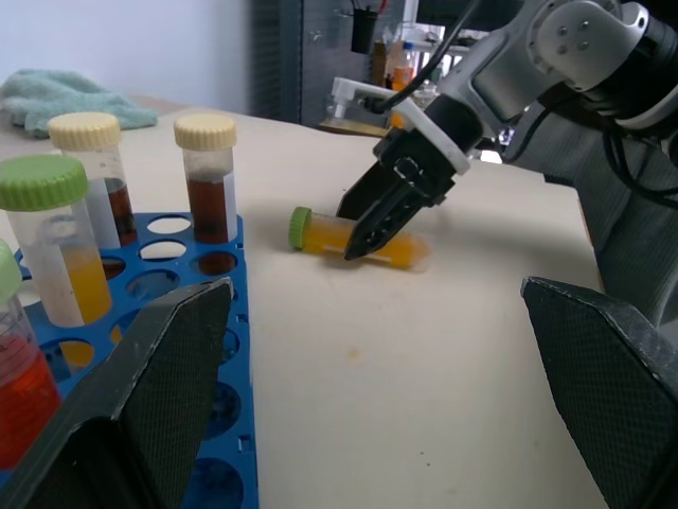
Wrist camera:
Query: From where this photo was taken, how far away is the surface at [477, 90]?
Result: About 29.4 cm
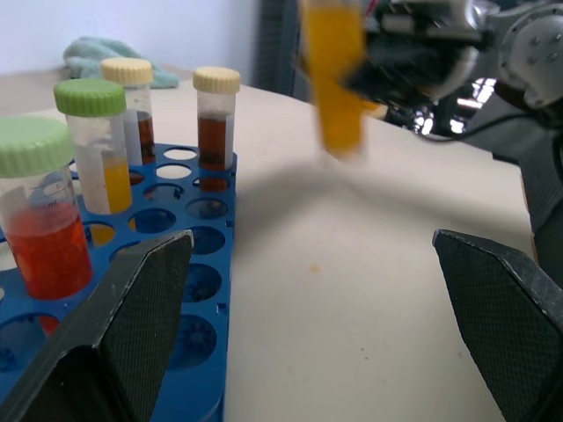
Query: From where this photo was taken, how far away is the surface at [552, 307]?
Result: About 6.0 cm
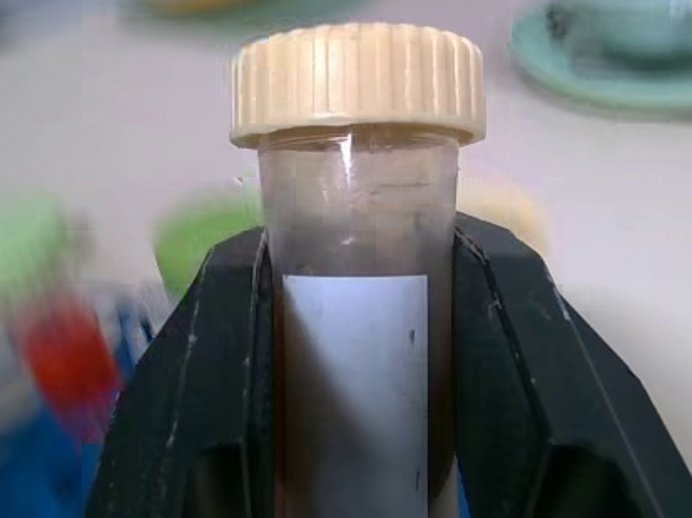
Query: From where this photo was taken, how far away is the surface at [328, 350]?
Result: About 7.8 cm
